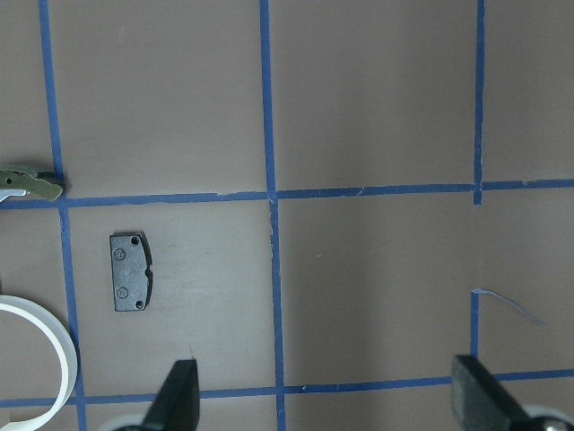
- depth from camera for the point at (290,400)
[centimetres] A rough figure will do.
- 51 centimetres.
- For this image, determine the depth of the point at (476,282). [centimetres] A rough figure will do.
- 50 centimetres.
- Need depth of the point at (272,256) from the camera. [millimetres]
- 491 millimetres.
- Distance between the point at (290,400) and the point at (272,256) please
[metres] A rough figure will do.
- 0.18 metres.
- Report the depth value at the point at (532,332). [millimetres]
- 514 millimetres.
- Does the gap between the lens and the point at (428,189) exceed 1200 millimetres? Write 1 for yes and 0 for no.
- 0
